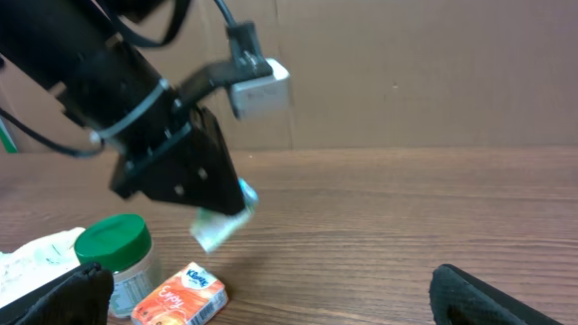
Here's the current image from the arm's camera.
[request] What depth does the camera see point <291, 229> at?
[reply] 42.0 centimeters.
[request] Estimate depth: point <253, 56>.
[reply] 23.1 centimeters.
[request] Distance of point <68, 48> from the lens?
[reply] 16.8 centimeters.
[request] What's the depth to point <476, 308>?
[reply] 7.6 centimeters.
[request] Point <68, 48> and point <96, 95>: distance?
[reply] 2.7 centimeters.
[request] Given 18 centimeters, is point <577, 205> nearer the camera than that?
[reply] No.
